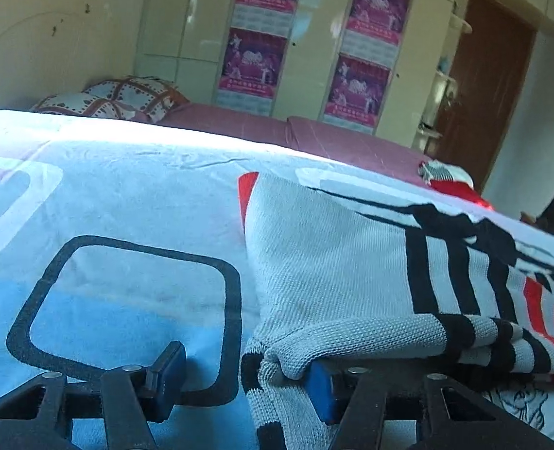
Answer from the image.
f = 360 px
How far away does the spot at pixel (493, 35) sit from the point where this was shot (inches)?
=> Roughly 104.5 inches from the viewpoint.
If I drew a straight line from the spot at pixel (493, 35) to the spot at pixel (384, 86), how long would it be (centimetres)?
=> Roughly 150.2 centimetres.
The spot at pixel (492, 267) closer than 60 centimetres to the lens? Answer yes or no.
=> yes
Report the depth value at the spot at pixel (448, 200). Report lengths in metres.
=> Estimated at 0.439 metres.
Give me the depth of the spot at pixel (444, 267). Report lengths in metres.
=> 0.237 metres.
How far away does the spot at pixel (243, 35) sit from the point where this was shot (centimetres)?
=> That's 229.7 centimetres.
